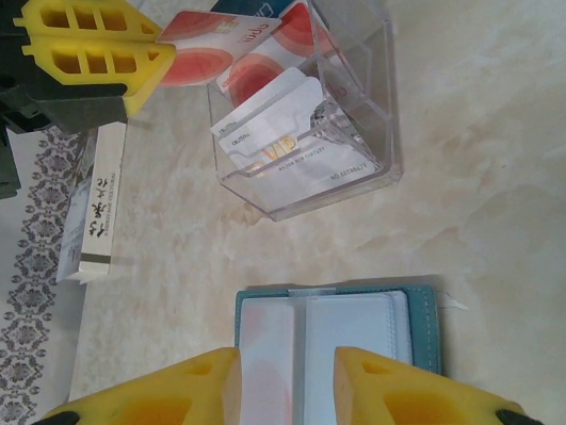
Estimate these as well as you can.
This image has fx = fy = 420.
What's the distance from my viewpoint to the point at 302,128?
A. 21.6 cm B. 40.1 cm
A

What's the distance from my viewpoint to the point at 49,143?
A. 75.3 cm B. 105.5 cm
A

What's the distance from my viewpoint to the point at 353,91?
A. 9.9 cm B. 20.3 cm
B

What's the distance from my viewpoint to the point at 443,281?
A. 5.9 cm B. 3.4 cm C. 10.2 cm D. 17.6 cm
D

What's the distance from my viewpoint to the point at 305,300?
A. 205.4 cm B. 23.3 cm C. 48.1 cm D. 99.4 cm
B

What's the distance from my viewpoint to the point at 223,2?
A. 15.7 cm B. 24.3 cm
B

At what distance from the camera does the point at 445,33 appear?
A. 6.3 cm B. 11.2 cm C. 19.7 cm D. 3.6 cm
C

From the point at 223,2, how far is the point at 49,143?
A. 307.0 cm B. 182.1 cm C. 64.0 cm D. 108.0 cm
C

